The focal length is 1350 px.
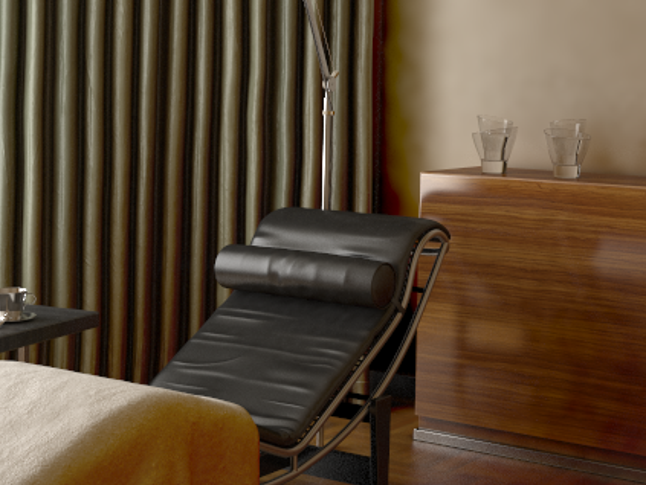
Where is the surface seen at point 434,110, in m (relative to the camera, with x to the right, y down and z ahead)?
(0.41, -0.49, 4.94)

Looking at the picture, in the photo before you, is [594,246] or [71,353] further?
[71,353]

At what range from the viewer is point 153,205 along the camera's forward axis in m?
4.83

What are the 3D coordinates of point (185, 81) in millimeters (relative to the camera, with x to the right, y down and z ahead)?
(-485, -570, 4782)

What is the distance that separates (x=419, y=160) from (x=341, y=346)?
1444 millimetres

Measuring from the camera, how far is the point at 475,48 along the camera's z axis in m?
4.81

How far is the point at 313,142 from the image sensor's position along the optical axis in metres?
4.82

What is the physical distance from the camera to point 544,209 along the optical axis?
423 centimetres

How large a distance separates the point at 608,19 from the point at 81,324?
2004mm

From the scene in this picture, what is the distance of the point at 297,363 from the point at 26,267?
1.37 meters

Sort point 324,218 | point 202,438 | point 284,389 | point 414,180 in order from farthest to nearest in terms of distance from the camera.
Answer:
point 414,180 → point 324,218 → point 284,389 → point 202,438

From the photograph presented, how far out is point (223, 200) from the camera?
4.87m

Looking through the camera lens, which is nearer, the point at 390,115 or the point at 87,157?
the point at 87,157

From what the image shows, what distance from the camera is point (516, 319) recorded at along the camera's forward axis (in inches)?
170

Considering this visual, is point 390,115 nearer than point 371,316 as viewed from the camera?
No

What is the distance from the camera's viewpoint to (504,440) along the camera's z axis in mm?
4424

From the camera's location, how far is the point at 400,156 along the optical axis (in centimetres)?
504

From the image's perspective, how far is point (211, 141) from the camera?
4880 mm

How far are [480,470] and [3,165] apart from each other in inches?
73.9

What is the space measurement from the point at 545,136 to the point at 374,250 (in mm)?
799

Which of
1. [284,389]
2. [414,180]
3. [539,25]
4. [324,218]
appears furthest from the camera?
[414,180]

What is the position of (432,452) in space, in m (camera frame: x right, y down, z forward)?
(0.36, 0.67, 4.46)

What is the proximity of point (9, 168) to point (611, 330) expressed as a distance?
2.07m
